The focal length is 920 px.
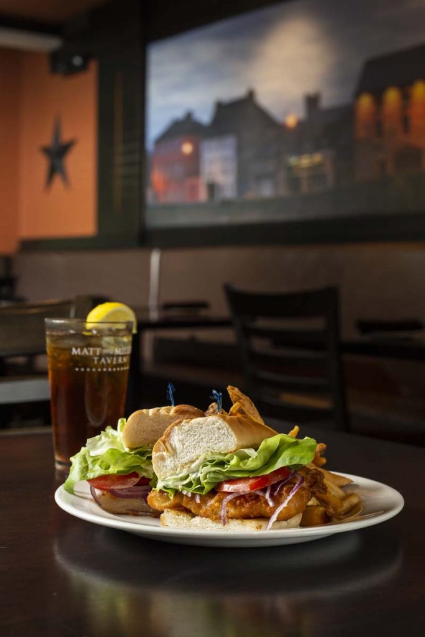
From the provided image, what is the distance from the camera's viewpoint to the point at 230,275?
562 cm

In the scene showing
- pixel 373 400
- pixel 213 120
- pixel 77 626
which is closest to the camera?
pixel 77 626

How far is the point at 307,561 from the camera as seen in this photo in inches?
27.4

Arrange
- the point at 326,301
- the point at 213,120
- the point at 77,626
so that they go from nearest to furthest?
the point at 77,626 → the point at 326,301 → the point at 213,120

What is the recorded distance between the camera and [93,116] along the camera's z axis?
7.59 m

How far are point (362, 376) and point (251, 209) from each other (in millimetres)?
1671

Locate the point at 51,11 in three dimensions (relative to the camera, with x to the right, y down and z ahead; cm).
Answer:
(-133, -254, 764)

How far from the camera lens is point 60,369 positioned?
1083mm

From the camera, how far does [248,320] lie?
323 centimetres

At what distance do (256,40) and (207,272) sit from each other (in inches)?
58.9

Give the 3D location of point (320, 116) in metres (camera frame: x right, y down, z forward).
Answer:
(0.62, -1.16, 5.29)

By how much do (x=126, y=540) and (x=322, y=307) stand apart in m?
2.17

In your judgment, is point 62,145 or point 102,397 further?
point 62,145

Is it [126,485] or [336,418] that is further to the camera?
[336,418]

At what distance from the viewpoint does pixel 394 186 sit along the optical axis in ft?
15.9

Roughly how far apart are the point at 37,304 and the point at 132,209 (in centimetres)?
520

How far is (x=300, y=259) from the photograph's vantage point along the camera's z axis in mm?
5129

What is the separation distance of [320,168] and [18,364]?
204 cm

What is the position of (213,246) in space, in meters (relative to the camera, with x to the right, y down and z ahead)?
(0.00, -0.48, 6.14)

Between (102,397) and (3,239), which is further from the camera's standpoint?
(3,239)

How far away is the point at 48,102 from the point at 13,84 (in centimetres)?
68

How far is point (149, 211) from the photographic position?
22.5 feet

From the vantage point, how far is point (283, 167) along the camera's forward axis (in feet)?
18.3
